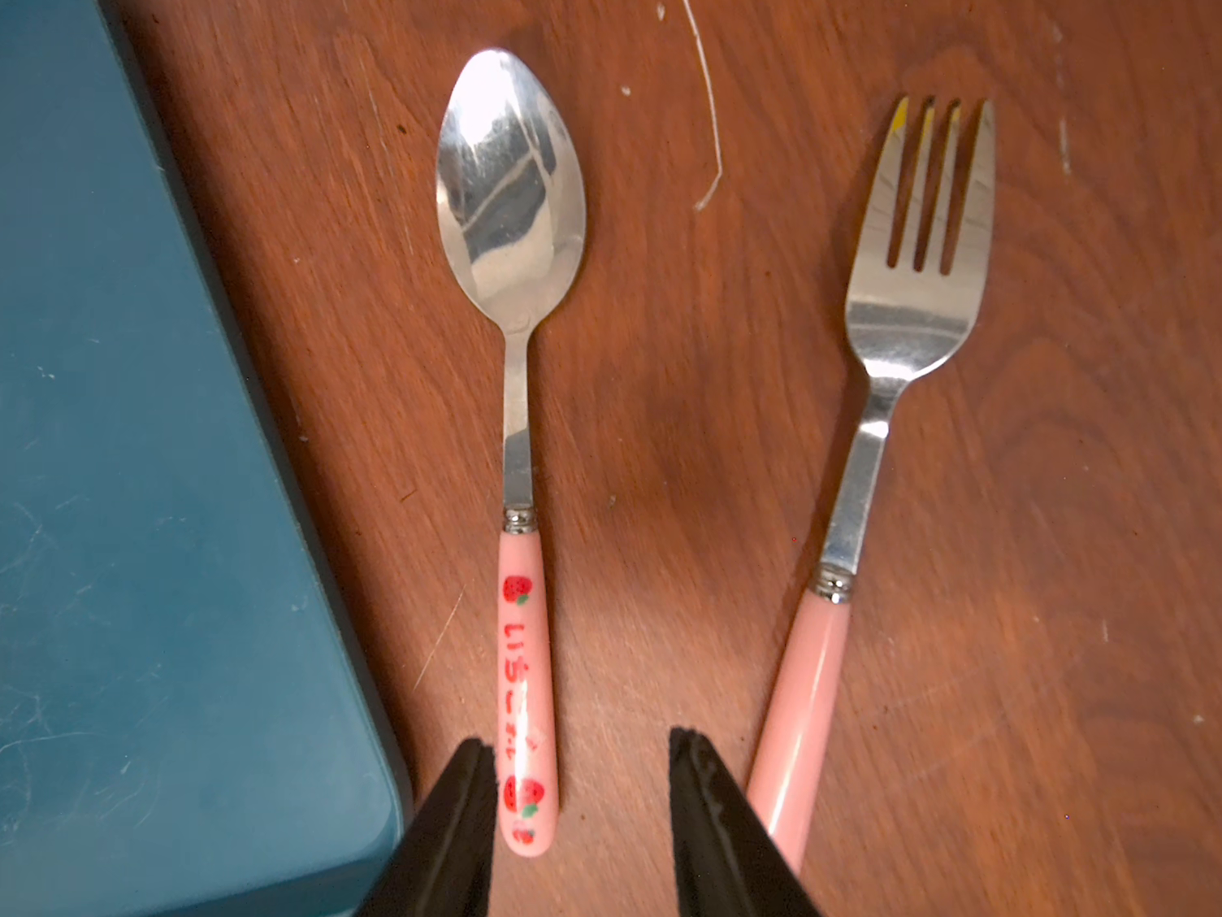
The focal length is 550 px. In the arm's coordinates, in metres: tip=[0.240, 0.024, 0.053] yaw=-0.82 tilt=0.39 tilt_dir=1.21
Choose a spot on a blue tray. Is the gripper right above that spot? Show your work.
Blue tray: pixel (113, 720)
Where the gripper would land: (623, 657)
Error right in the image ≈ -0.157 m
Error up in the image ≈ -0.034 m
Image right, in the arm's axes = (cos(yaw), sin(yaw)) = (cos(-0.82), sin(-0.82)) = (0.682, -0.731)
Image up, in the arm's axes = (-sin(yaw), cos(yaw)) = (0.731, 0.682)
Move = error right * image right + error up * image up = -0.157 * (0.682, -0.731) + (-0.034) * (0.731, 0.682) = (-0.132, 0.092) m
New position = tip + move = (0.240, 0.024) + (-0.132, 0.092) = (0.108, 0.116) m
Distance to move = sqrt((-0.132)^2 + 0.092^2) = 0.161 m
Lined up (within 0.02 m)? 0.161 >= 0.02, so no
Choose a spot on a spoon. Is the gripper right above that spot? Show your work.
Spoon: pixel (509, 171)
Where the gripper would land: (623, 657)
Error right in the image ≈ -0.024 m
Error up in the image ≈ 0.105 m
Image right, in the arm's axes = (cos(yaw), sin(yaw)) = (cos(-0.82), sin(-0.82)) = (0.682, -0.731)
Image up, in the arm's axes = (-sin(yaw), cos(yaw)) = (0.731, 0.682)
Move = error right * image right + error up * image up = -0.024 * (0.682, -0.731) + 0.105 * (0.731, 0.682) = (0.060, 0.089) m
New position = tip + move = (0.240, 0.024) + (0.060, 0.089) = (0.300, 0.113) m
Distance to move = sqrt(0.060^2 + 0.089^2) = 0.107 m
Lined up (within 0.02 m)? 0.107 >= 0.02, so no
